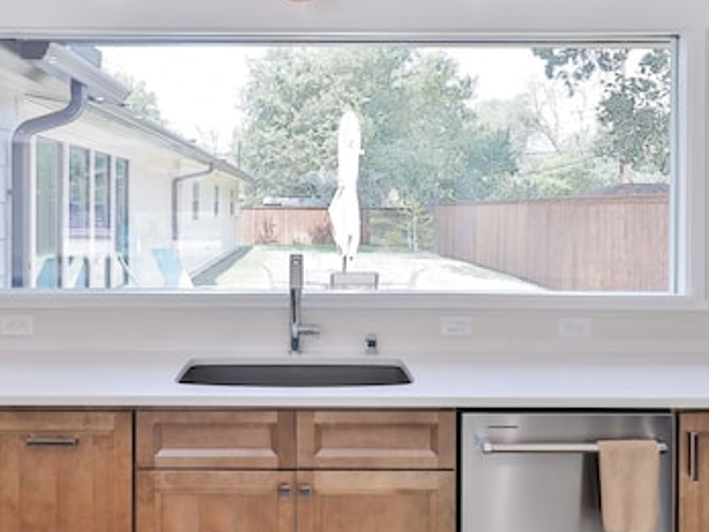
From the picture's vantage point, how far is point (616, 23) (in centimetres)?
263

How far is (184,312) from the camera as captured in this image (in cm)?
263

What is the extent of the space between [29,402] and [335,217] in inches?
50.7

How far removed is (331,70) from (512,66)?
0.70m

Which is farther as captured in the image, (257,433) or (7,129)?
(7,129)

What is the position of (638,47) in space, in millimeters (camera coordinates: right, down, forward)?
(1085, -842, 2743)

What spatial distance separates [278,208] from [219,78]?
56cm

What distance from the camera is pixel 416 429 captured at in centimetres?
209

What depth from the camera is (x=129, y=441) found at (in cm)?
202

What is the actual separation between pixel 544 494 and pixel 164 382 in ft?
3.81

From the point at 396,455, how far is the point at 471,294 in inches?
32.2

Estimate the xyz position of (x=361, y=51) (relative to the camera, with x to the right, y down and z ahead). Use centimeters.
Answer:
(3, -83, 266)

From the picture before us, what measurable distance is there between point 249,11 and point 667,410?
1.88m

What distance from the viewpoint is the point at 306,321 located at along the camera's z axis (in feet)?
8.81

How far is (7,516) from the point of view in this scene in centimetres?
200

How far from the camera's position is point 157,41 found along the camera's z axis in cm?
260

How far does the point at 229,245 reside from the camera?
8.97ft

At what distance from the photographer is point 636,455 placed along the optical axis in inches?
81.9

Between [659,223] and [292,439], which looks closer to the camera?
[292,439]

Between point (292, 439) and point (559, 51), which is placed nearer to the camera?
point (292, 439)

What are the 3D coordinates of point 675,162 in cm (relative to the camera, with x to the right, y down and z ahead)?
(121, -40, 277)
